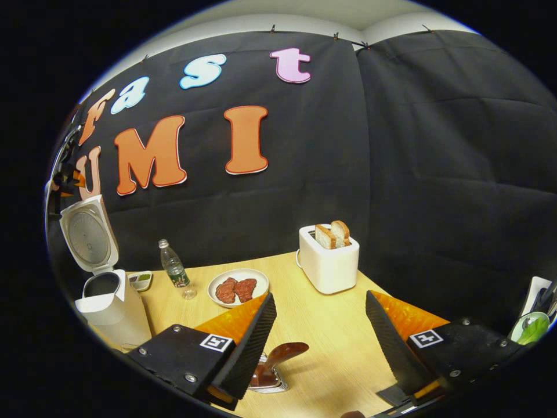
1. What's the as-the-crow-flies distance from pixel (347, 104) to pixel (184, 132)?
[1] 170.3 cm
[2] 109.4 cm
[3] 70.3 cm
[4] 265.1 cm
[3]
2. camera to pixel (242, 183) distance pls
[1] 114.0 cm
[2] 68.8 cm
[2]
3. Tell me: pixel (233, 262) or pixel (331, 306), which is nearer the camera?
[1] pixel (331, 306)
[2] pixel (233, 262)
[1]
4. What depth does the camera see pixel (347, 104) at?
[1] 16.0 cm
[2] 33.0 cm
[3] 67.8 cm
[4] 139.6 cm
[3]
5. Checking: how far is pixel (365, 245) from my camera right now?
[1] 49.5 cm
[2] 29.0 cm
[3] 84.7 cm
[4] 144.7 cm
[3]
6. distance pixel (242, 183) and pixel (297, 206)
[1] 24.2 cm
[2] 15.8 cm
[1]
